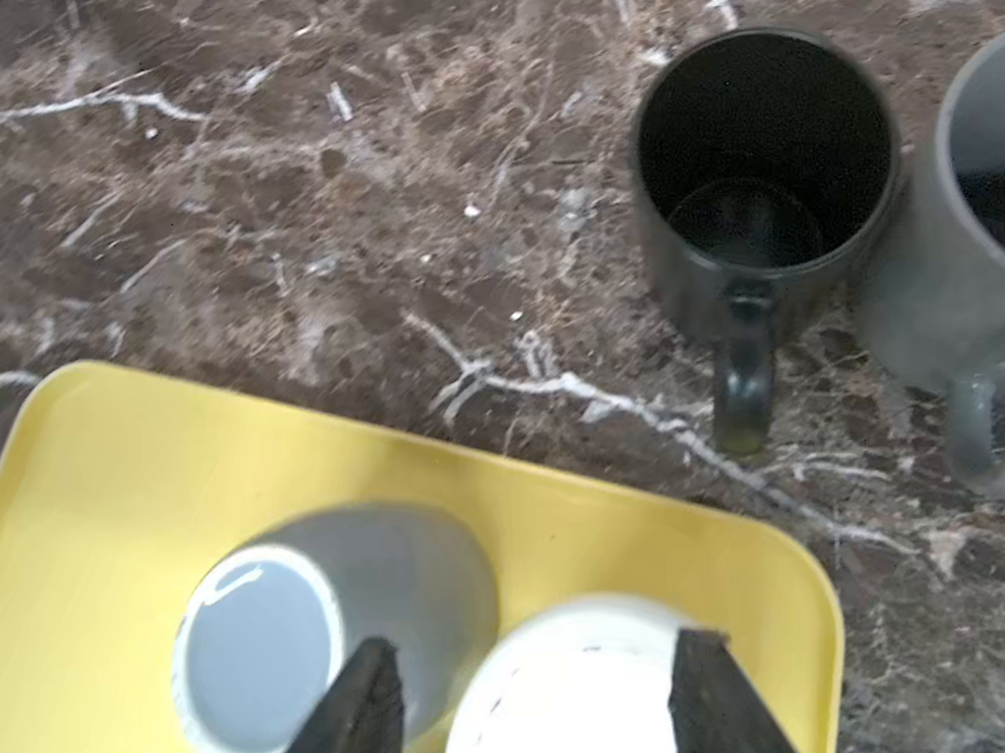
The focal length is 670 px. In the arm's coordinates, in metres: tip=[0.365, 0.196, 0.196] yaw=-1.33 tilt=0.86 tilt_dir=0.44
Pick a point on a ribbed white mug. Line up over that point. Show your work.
Ribbed white mug: at (565, 723)
Where the gripper would land: (608, 619)
Error right in the image ≈ -0.012 m
Error up in the image ≈ -0.023 m
Image right, in the arm's axes = (cos(yaw), sin(yaw)) = (cos(-1.33), sin(-1.33)) = (0.238, -0.971)
Image up, in the arm's axes = (-sin(yaw), cos(yaw)) = (0.971, 0.238)
Move = error right × image right + error up × image up = -0.012 × (0.238, -0.971) + (-0.023) × (0.971, 0.238) = (-0.025, 0.006) m
Target = tip + move = (0.365, 0.196) + (-0.025, 0.006) = (0.340, 0.202) m
Length of the move = √((-0.025)² + 0.006²) = 0.026 m
Lined up to begin with (within 0.02 m)? 0.026 ≥ 0.02, so no
